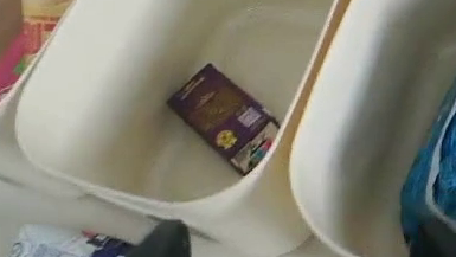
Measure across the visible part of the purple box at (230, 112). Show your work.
Real size ≈ 4.9 cm
Edges: (205, 140), (248, 95)
Size in pixels = √((248 − 205)² + (140 − 95)²) = 62 px
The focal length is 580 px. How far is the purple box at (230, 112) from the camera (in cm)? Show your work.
Depth = focal length × real size ÷ size in pixels = 580 × 4.9 ÷ 62 = 45.8 cm
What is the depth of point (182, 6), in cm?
46.8
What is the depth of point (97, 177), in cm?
40.9
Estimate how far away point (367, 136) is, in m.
0.369
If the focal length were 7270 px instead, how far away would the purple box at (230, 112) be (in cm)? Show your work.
Depth = focal length × real size ÷ size in pixels = 7270 × 4.9 ÷ 62 = 574.6 cm
